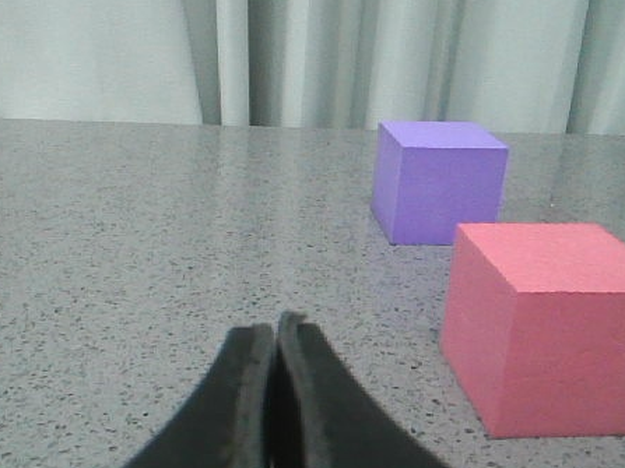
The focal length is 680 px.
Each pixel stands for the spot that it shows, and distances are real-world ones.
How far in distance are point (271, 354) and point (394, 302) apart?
0.24 m

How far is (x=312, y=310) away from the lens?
328 millimetres

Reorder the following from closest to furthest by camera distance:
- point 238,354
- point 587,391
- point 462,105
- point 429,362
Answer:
point 238,354
point 587,391
point 429,362
point 462,105

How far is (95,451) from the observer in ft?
0.76

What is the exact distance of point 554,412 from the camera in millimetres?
252

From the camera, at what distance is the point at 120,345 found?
0.946 ft

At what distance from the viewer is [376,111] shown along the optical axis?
0.67m

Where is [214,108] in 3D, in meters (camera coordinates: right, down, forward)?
(-0.094, -0.121, 0.653)

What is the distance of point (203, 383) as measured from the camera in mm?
96

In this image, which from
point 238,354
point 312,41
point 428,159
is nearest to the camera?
point 238,354

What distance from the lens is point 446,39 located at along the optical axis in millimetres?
676

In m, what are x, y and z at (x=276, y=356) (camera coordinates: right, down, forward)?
(-0.006, 0.020, 0.113)

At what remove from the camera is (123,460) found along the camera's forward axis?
226 mm

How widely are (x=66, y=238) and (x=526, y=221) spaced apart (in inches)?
11.31

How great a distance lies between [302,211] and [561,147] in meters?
0.30

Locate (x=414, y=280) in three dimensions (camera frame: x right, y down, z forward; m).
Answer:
(0.053, 0.024, 0.365)

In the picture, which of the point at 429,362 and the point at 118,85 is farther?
the point at 118,85

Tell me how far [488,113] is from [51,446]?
0.55m

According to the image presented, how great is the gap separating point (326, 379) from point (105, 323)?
0.23 m

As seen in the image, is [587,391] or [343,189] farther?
[343,189]

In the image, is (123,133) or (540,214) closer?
(540,214)

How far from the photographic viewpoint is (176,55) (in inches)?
24.23

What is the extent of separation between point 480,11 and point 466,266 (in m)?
0.45
